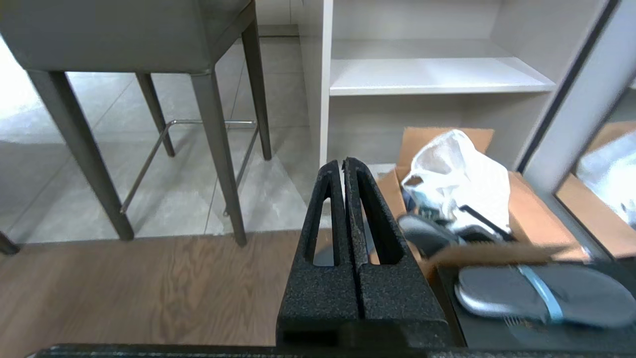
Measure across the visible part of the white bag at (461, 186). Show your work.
Actual size ≈ 27.1 cm
Opposite edges: (419, 151), (509, 227)
Size in the image = √((509 − 419)² + (227 − 151)²) = 118 px
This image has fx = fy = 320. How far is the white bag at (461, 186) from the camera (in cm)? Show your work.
Distance from the camera = focal length × actual size ÷ size in the image = 320 × 27.1 ÷ 118 = 73.5 cm
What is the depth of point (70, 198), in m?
1.078
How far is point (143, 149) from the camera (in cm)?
130.0
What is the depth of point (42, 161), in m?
1.214
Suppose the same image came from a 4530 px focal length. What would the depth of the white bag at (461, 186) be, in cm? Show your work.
Distance from the camera = focal length × actual size ÷ size in the image = 4530 × 27.1 ÷ 118 = 1040.4 cm
